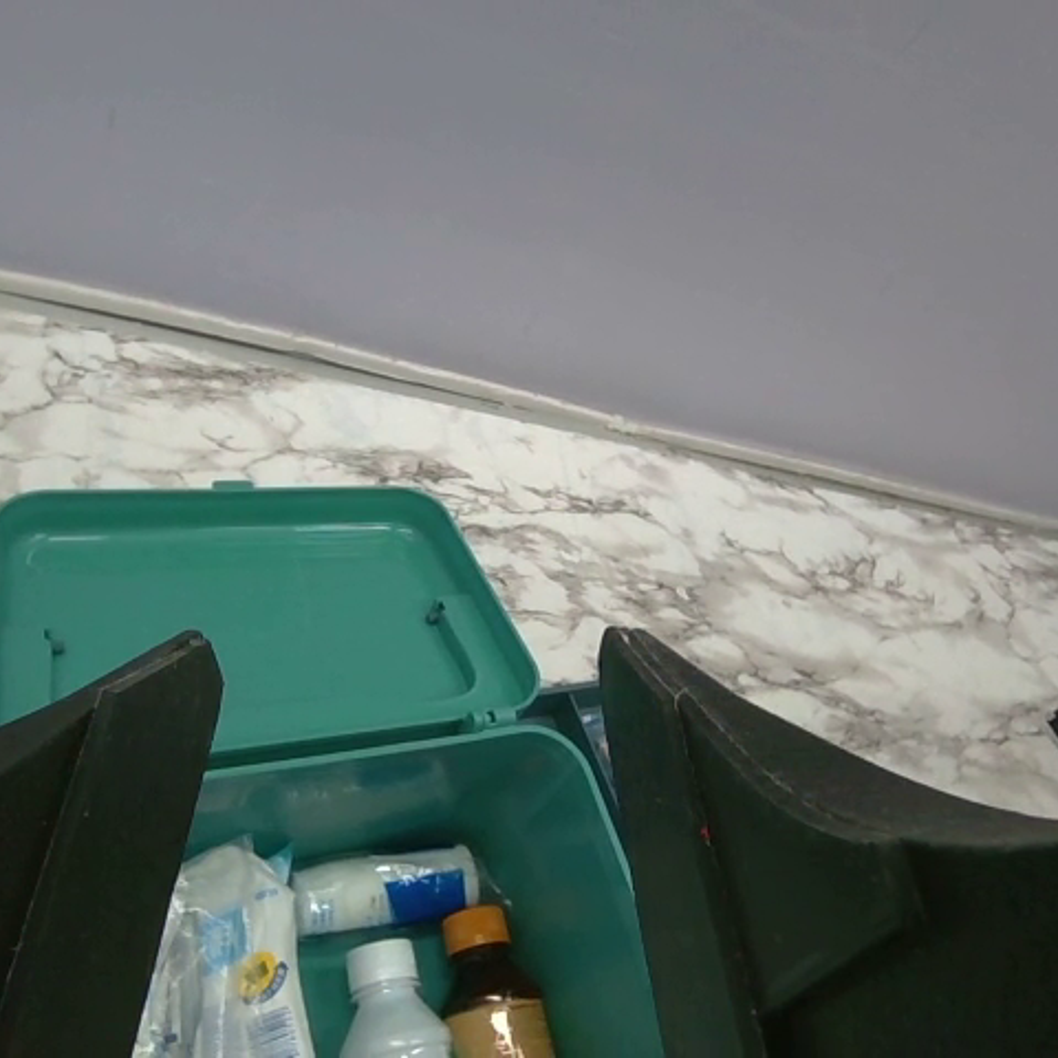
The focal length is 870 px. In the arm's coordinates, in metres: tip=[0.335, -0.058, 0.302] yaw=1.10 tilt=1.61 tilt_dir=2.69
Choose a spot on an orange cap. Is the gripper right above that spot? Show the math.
Orange cap: at (472, 926)
Going straight down, the gripper lands at: (232, 983)
Offset right in the picture: about 0.104 m
Offset up in the picture: about 0.042 m
Picture right, in the arm's axes = (cos(yaw), sin(yaw)) = (cos(1.10), sin(1.10)) = (0.454, 0.891)
Picture up, in the arm's axes = (-sin(yaw), cos(yaw)) = (-0.891, 0.454)
Move = offset right * picture right + offset up * picture up = 0.104 * (0.454, 0.891) + 0.042 * (-0.891, 0.454) = (0.010, 0.112) m
Target = tip + move = (0.335, -0.058) + (0.010, 0.112) = (0.345, 0.054) m
Length of the move = sqrt(0.010^2 + 0.112^2) = 0.112 m
Lined up (within 0.02 m)? 0.112 >= 0.02, so no
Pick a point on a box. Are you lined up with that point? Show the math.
Box: at (380, 671)
Going straight down, the gripper lands at: (232, 983)
Offset right in the picture: about 0.044 m
Offset up in the picture: about 0.130 m
Picture right, in the arm's axes = (cos(yaw), sin(yaw)) = (cos(1.10), sin(1.10)) = (0.454, 0.891)
Picture up, in the arm's axes = (-sin(yaw), cos(yaw)) = (-0.891, 0.454)
Move = offset right * picture right + offset up * picture up = 0.044 * (0.454, 0.891) + 0.130 * (-0.891, 0.454) = (-0.096, 0.098) m
Target = tip + move = (0.335, -0.058) + (-0.096, 0.098) = (0.239, 0.040) m
Length of the move = sqrt((-0.096)^2 + 0.098^2) = 0.137 m
Lined up (within 0.02 m)? 0.137 >= 0.02, so no
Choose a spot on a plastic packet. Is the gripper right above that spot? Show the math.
Plastic packet: at (223, 997)
Going straight down, the gripper lands at: (232, 983)
Offset right in the picture: about -0.002 m
Offset up in the picture: about -0.004 m
Picture right, in the arm's axes = (cos(yaw), sin(yaw)) = (cos(1.10), sin(1.10)) = (0.454, 0.891)
Picture up, in the arm's axes = (-sin(yaw), cos(yaw)) = (-0.891, 0.454)
Move = offset right * picture right + offset up * picture up = -0.002 * (0.454, 0.891) + (-0.004) * (-0.891, 0.454) = (0.003, -0.004) m
Target = tip + move = (0.335, -0.058) + (0.003, -0.004) = (0.338, -0.062) m
Length of the move = sqrt(0.003^2 + (-0.004)^2) = 0.005 m
Lined up (within 0.02 m)? 0.005 < 0.02, so yes
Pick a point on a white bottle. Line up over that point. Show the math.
White bottle: at (393, 1026)
Going straight down, the gripper lands at: (232, 983)
Offset right in the picture: about 0.069 m
Offset up in the picture: about -0.001 m
Picture right, in the arm's axes = (cos(yaw), sin(yaw)) = (cos(1.10), sin(1.10)) = (0.454, 0.891)
Picture up, in the arm's axes = (-sin(yaw), cos(yaw)) = (-0.891, 0.454)
Move = offset right * picture right + offset up * picture up = 0.069 * (0.454, 0.891) + (-0.001) * (-0.891, 0.454) = (0.032, 0.061) m
Target = tip + move = (0.335, -0.058) + (0.032, 0.061) = (0.367, 0.003) m
Length of the move = sqrt(0.032^2 + 0.061^2) = 0.069 m
Already lined up (within 0.02 m)? 0.069 >= 0.02, so no
